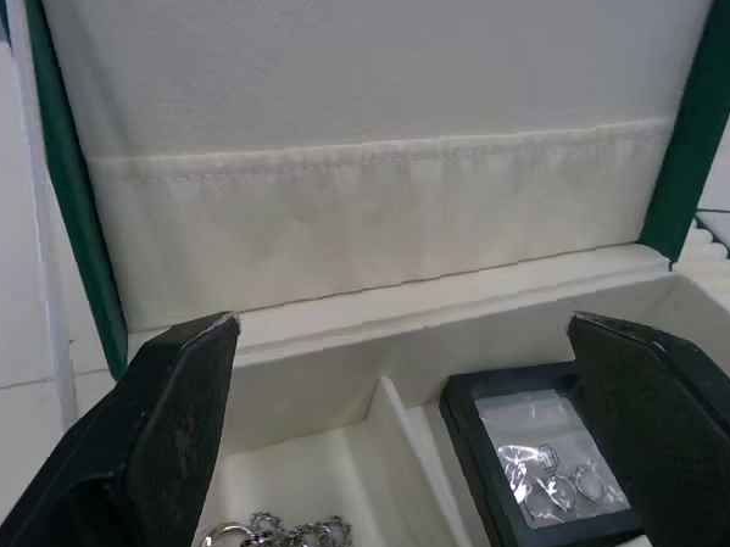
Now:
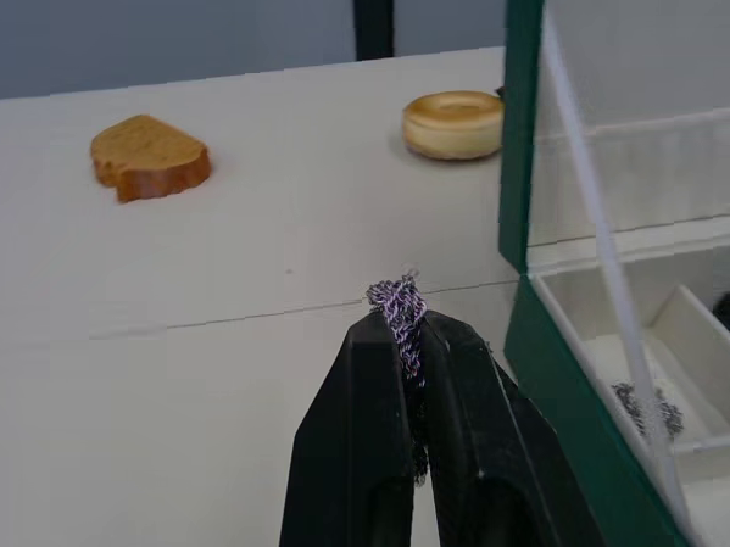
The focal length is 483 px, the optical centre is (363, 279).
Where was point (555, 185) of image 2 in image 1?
[168, 242]
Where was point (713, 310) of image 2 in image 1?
[431, 397]
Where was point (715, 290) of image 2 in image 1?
[434, 376]
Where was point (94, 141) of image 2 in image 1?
out of view
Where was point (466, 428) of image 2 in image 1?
on the gripper
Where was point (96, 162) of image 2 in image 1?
out of view
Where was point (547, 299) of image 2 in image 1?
hidden
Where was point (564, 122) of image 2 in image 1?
[161, 142]
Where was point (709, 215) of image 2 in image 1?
[426, 275]
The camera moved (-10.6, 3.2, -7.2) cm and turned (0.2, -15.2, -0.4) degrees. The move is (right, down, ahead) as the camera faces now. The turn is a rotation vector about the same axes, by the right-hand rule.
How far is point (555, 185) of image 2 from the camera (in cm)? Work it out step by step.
In image 1: (168, 242)
Lens distortion: small
With the camera's turn undone = (168, 242) rotated by (-0.2, 15.2, 0.4) degrees = (306, 245)
Parallax in x = 306 − 555 = -249 px
Pixels from centre = 306 − 363 = -57 px
Depth = (focal length × move right − pixels from centre × move ahead) / parallax = (483 × (-10.6) − (-57) × (-7.2)) / (-249) = (-5119.8 − 410.4) / (-249) = -5530.2 / (-249) = 22.2 cm
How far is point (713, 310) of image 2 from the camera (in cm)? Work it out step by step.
In image 1: (431, 397)
Lens distortion: small
With the camera's turn undone = (431, 397) rotated by (-0.2, 15.2, 0.4) degrees = (569, 409)
Parallax in x = 569 − 713 = -144 px
Pixels from centre = 569 − 363 = 206 px
Depth = (focal length × move right − pixels from centre × move ahead) / parallax = (483 × (-10.6) − 206 × (-7.2)) / (-144) = (-5119.8 − (-1483.2)) / (-144) = -3636.6 / (-144) = 25.3 cm
